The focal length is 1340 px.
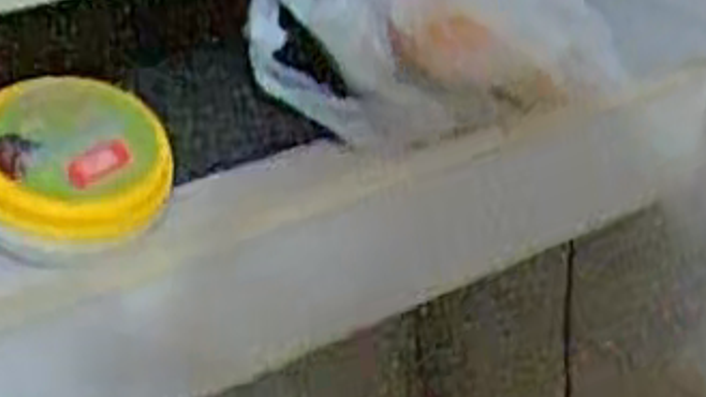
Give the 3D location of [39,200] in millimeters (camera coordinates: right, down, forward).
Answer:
(-134, 1, 584)

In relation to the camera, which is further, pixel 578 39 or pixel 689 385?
pixel 689 385

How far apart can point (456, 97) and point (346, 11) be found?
73 millimetres

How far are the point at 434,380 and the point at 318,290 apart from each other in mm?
294

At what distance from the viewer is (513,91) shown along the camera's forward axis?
0.66 meters

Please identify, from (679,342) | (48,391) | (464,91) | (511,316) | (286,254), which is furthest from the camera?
(511,316)

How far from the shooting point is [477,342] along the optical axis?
0.86 meters

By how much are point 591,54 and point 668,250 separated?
12.5cm

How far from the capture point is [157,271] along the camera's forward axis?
0.55m

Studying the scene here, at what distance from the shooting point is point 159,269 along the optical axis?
54.8 cm

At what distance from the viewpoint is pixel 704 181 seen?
2.338 ft

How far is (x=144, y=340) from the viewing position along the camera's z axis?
1.733 feet

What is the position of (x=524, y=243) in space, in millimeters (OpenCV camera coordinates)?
(85, 22, 661)

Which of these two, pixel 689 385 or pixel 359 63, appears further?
pixel 689 385

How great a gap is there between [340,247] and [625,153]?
0.594 feet

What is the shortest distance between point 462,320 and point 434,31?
0.788 feet

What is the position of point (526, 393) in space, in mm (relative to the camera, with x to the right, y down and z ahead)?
(118, 132, 903)

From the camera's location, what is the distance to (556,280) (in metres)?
0.84

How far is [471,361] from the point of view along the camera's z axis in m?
0.87

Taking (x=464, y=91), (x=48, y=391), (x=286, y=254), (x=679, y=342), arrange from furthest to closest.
1. (x=679, y=342)
2. (x=464, y=91)
3. (x=286, y=254)
4. (x=48, y=391)

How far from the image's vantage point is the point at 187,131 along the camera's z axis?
713 mm

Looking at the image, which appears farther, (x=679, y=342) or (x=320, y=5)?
(x=679, y=342)

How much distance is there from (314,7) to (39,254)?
18.6 cm
